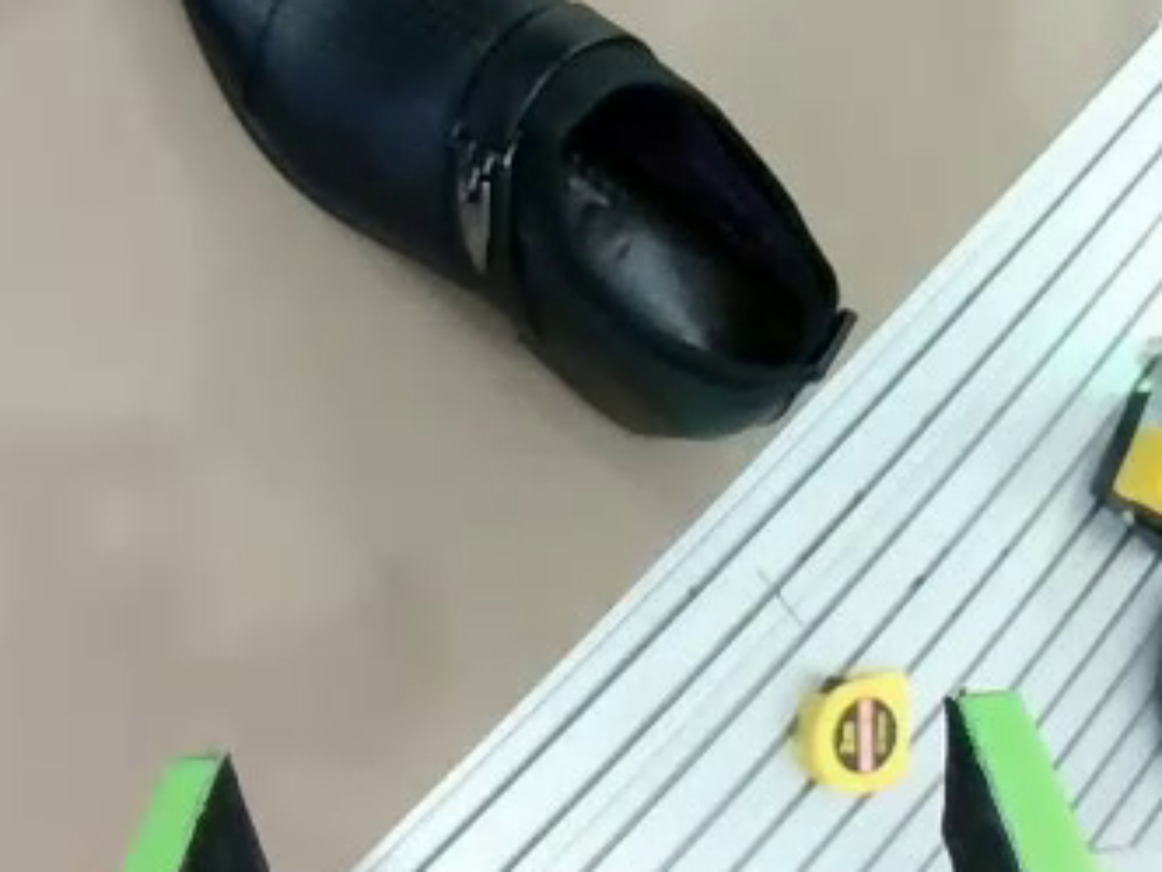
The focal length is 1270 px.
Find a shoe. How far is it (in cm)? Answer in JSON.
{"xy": [453, 106], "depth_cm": 38.3}
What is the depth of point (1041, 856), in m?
0.105
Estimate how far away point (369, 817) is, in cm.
40.0
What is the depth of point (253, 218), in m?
0.424
